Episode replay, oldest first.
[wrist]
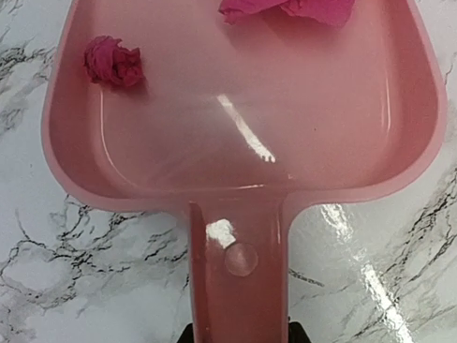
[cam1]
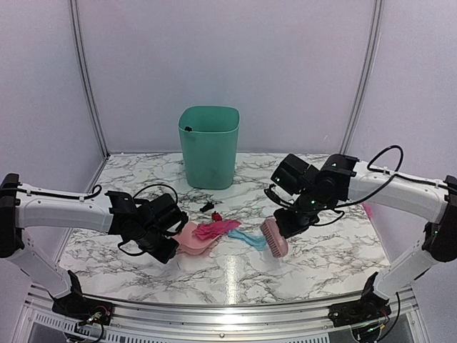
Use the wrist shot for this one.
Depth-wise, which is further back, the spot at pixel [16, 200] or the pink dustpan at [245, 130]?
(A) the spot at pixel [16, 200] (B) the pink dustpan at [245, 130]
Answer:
(A)
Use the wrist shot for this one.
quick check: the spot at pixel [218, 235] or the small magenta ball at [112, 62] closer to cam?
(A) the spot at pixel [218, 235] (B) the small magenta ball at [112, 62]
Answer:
(A)
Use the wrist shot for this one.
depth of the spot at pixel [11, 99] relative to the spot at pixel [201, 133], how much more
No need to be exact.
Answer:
1 inch
